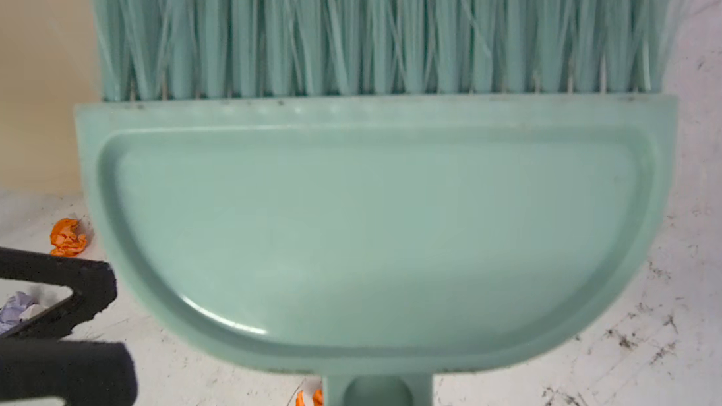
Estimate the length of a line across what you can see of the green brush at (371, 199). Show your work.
Physical size ≈ 11.5 cm
Opposite edges: (88, 198), (665, 202)
Apparent size = √((665 − 88)² + (202 − 198)²) = 577 px
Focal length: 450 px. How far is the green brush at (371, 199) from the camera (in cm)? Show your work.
Depth = focal length × physical size ÷ apparent size = 450 × 11.5 ÷ 577 = 9.0 cm
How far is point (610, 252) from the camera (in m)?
0.09
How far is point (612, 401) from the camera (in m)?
0.20
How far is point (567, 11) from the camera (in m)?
0.09
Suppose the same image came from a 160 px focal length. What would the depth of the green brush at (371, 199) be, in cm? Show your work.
Depth = focal length × physical size ÷ apparent size = 160 × 11.5 ÷ 577 = 3.2 cm
